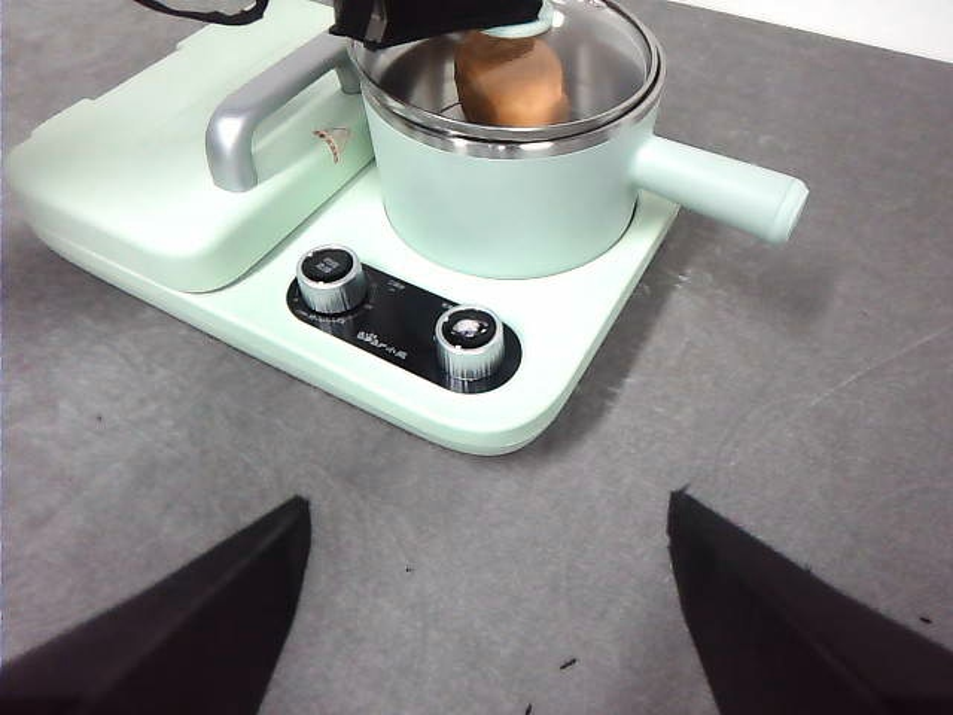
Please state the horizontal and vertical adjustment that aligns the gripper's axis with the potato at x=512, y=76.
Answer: 1.2 cm to the right, then 8.0 cm up.
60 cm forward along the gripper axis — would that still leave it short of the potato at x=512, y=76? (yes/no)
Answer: No.
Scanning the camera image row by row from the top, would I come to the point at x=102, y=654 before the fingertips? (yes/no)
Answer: No.
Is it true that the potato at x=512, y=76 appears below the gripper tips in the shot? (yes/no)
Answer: No.
